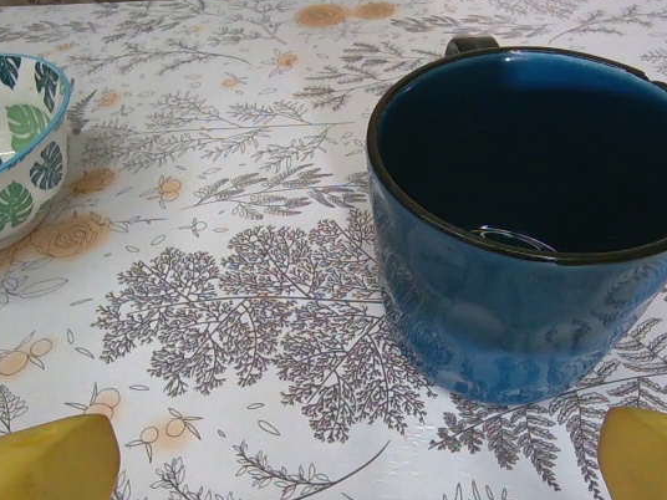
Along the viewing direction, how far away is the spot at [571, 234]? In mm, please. 174
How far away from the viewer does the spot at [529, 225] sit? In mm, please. 188
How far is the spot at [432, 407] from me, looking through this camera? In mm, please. 167
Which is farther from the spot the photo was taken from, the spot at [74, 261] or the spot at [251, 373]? spot at [74, 261]
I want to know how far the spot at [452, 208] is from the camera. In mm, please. 184
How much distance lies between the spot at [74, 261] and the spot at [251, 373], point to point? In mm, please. 108
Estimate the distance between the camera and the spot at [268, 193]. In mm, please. 245
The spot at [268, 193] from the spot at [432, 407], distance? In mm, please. 132
